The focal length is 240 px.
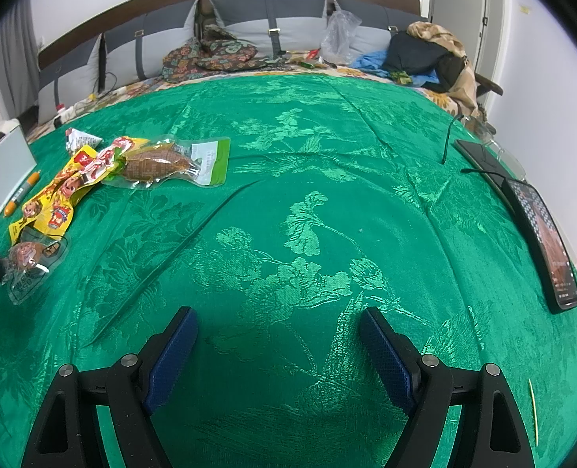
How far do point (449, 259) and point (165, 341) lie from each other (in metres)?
0.173

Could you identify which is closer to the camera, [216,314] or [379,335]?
[379,335]

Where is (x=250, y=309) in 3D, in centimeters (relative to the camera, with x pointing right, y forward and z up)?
(-2.0, 12.1, -3.9)

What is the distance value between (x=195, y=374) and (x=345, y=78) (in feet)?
1.839

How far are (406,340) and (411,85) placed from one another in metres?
1.046

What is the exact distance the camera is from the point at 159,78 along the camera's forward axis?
821 millimetres

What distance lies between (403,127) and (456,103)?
0.838 m

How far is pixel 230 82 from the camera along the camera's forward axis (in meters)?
0.405

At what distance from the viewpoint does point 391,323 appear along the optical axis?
116 millimetres

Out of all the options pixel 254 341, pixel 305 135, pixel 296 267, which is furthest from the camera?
pixel 305 135

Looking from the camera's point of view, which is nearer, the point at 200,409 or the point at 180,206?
the point at 200,409

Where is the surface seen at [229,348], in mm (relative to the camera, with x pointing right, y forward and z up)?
(-28, 107, -55)

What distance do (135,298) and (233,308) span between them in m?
0.061

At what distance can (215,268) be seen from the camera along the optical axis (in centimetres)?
13.6

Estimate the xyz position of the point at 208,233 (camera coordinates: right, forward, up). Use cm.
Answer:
(-5.2, 15.2, 0.0)

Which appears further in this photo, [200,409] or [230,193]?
[230,193]

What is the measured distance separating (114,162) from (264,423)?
242mm

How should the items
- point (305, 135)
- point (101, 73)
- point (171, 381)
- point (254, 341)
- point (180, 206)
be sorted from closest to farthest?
1. point (171, 381)
2. point (254, 341)
3. point (180, 206)
4. point (305, 135)
5. point (101, 73)

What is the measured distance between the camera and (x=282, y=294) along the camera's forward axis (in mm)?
127

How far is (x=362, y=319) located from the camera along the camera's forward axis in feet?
0.366

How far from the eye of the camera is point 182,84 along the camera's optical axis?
0.695 meters

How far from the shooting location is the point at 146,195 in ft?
0.584

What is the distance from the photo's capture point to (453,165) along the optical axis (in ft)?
0.745
